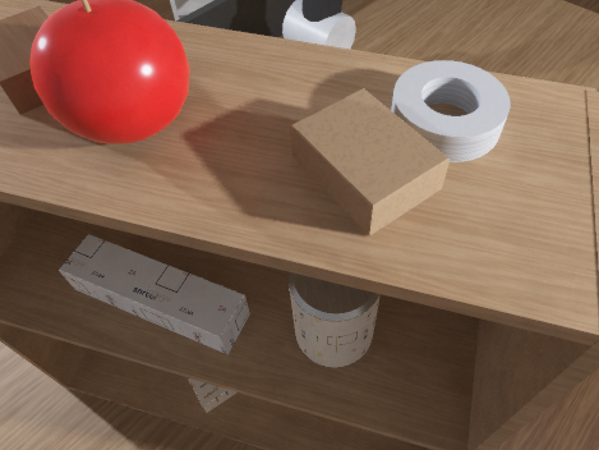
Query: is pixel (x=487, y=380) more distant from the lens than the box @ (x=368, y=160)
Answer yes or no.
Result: Yes.
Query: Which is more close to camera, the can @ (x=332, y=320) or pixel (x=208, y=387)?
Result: The can @ (x=332, y=320).
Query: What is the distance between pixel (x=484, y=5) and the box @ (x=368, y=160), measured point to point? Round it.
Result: Approximately 123 centimetres.
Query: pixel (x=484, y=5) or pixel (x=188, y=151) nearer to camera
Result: Pixel (x=188, y=151).
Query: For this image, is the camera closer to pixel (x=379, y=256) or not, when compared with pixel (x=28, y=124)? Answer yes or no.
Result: Yes.
